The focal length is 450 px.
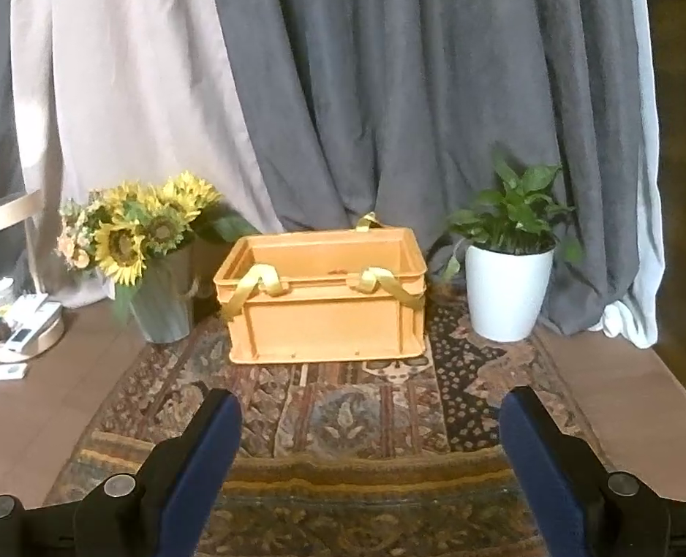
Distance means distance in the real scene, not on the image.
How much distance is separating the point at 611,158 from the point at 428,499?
1.697 feet

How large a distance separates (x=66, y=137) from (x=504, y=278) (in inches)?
32.46

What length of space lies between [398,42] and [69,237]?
0.579m

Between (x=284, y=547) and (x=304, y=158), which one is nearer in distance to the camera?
(x=284, y=547)

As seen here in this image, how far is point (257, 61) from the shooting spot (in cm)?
67.3

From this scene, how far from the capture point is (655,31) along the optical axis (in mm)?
493

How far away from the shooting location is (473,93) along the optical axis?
25.91 inches

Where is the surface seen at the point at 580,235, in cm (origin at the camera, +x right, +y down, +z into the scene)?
(35.6, -6.4, 61.2)

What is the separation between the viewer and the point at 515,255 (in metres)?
0.601

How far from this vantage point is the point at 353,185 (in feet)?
2.519

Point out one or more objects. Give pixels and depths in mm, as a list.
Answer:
- cloth [335,510]: 419 mm

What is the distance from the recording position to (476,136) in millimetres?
690

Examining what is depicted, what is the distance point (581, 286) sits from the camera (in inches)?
25.40

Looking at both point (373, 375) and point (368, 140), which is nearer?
point (373, 375)

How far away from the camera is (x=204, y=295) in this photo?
88.4 cm

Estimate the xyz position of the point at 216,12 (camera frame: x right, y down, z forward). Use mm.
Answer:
(-238, -483, 700)

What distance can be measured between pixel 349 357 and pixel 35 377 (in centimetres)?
55.5

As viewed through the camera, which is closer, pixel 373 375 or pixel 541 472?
pixel 541 472
